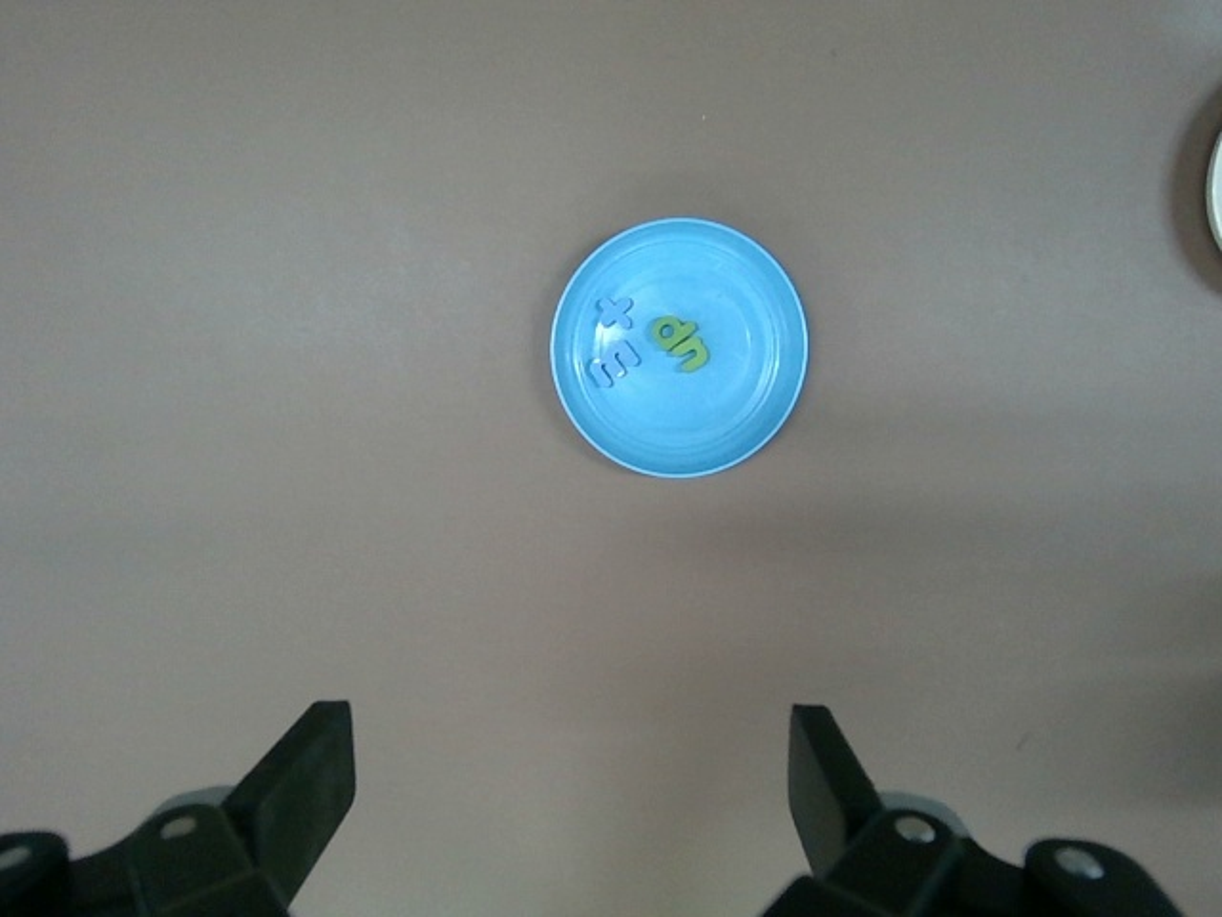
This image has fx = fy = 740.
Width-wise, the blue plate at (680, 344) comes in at 0.200 m.
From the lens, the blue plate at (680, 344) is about 0.591 m away.
